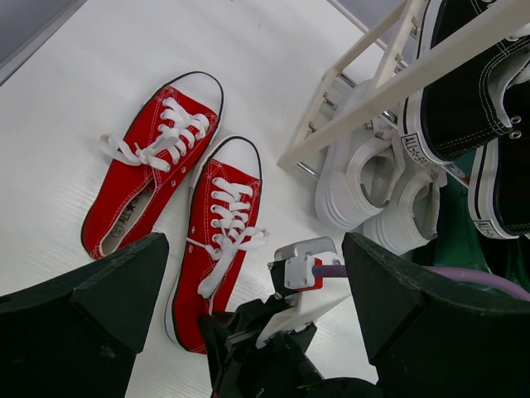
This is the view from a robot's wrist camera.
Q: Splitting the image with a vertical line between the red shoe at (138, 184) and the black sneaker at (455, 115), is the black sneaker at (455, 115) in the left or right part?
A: right
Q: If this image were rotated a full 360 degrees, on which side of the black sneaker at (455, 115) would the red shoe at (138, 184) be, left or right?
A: left
